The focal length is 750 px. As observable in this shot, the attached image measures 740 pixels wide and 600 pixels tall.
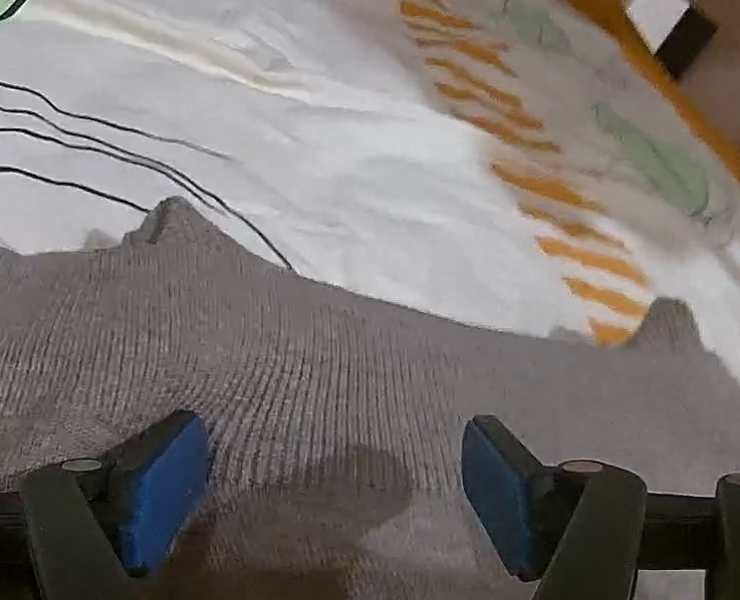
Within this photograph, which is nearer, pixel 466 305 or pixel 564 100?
pixel 466 305

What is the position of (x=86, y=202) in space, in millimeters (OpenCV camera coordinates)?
(-83, -28, 206)

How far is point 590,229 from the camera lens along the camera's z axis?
424 mm

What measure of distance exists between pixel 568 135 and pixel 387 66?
0.531 feet

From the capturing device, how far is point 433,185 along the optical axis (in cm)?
35.1

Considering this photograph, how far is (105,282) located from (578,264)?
11.21 inches

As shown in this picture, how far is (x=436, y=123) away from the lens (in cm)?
38.5

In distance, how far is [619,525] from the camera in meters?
0.085

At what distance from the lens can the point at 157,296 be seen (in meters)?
0.146

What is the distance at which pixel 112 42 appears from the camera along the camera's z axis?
28.6 centimetres

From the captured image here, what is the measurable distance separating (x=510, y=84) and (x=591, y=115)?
0.107m

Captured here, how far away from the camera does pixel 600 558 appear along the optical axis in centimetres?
7.8

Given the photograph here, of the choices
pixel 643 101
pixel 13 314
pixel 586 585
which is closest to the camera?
pixel 586 585

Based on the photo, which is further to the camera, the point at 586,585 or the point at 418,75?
the point at 418,75

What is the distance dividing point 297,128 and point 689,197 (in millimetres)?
425

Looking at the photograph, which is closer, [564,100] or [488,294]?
[488,294]

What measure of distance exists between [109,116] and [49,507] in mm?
194

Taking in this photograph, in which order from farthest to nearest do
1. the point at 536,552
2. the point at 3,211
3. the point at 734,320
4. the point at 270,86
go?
the point at 734,320 → the point at 270,86 → the point at 3,211 → the point at 536,552

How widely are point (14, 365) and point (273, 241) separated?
0.132m

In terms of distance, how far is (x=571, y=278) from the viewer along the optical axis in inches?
14.20

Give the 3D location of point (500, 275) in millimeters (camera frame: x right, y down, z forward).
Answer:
(57, -10, 322)

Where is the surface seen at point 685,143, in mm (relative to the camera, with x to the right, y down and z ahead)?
(319, -153, 694)

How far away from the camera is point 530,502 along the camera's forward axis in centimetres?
10.5
